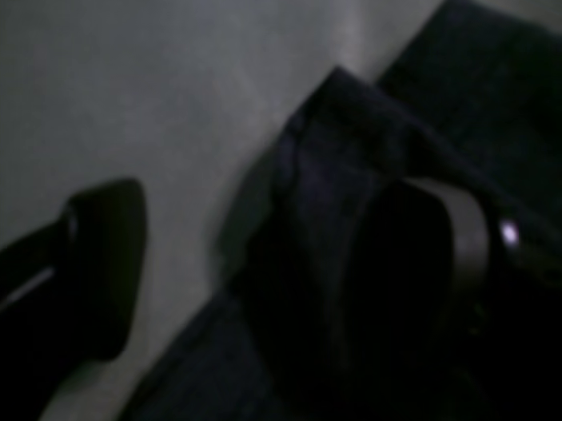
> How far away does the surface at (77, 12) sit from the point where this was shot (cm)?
13.8 centimetres
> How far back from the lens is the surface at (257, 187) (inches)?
5.3 inches
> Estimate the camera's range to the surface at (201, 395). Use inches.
4.1 inches
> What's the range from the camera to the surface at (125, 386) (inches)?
4.7 inches
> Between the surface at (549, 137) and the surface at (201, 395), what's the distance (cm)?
11.5 centimetres
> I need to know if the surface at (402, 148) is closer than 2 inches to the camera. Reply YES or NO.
NO
